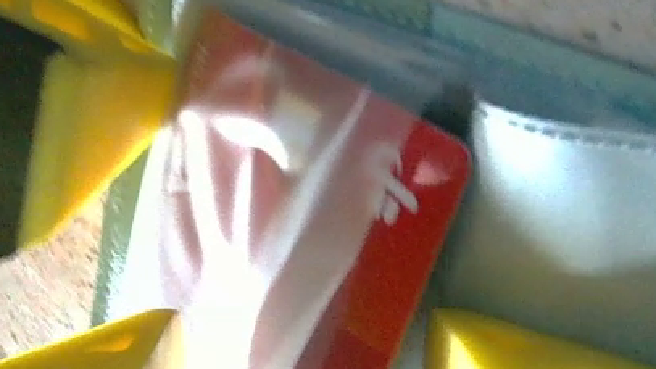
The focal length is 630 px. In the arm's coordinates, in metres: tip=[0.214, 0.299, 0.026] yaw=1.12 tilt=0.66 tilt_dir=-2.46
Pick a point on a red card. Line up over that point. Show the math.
Red card: pixel (334, 199)
Spot straight below the gripper: (319, 329)
Error right in the image ≈ 0.002 m
Error up in the image ≈ 0.022 m
Image right, in the arm's axes = (cos(yaw), sin(yaw)) = (cos(1.12), sin(1.12)) = (0.436, 0.900)
Image up, in the arm's axes = (-sin(yaw), cos(yaw)) = (-0.900, 0.436)
Move = error right * image right + error up * image up = 0.002 * (0.436, 0.900) + 0.022 * (-0.900, 0.436) = (-0.019, 0.011) m
New position = tip + move = (0.214, 0.299) + (-0.019, 0.011) = (0.195, 0.310) m
Length of the move = sqrt((-0.019)^2 + 0.011^2) = 0.022 m
Already lined up (within 0.02 m)? 0.022 >= 0.02, so no
